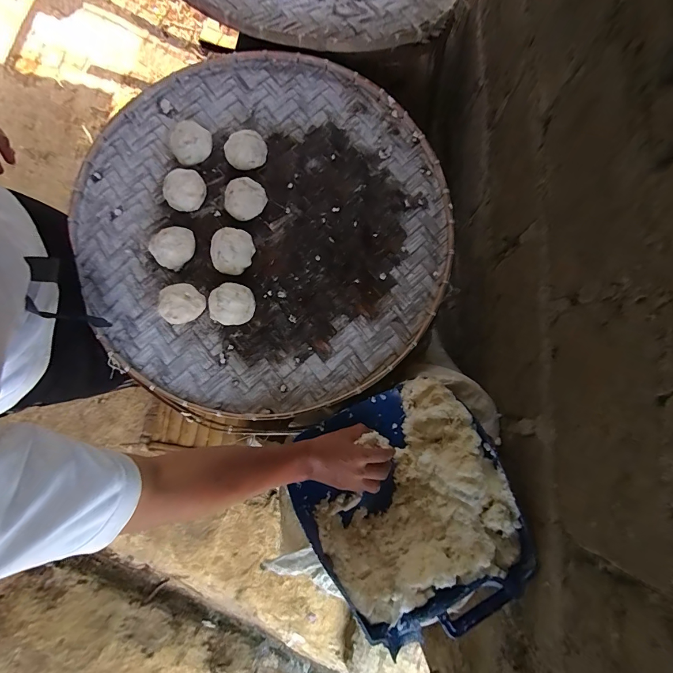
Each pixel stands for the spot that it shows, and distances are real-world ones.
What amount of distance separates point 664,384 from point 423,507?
1.248 ft

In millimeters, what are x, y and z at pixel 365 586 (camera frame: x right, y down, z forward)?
(42, 373, 517)

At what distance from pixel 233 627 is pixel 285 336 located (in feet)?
4.09

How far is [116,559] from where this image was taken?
4.041ft

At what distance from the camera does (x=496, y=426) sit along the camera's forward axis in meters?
0.64

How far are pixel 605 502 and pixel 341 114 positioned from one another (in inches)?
30.59

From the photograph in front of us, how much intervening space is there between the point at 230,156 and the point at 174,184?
0.12 m

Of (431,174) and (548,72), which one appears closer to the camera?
(548,72)

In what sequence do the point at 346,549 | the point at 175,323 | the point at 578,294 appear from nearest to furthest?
the point at 578,294 → the point at 346,549 → the point at 175,323

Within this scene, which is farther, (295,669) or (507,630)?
(295,669)

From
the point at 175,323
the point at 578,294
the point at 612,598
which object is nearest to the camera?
the point at 612,598

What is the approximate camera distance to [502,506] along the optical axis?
20.55 inches

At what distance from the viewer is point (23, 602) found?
3.722 ft

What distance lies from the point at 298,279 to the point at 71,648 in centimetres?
138.7

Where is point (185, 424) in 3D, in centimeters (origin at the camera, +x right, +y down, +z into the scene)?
(-36.3, 21.2, 83.7)

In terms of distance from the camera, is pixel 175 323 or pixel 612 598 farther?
pixel 175 323

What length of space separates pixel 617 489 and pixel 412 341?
13.94 inches

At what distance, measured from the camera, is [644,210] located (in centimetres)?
37.2

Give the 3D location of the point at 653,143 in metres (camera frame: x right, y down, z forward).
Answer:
(0.336, -0.204, 0.368)

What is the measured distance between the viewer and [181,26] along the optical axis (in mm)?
1518

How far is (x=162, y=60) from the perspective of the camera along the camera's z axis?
1.49m

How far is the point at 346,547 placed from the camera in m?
0.56

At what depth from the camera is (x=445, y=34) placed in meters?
1.06
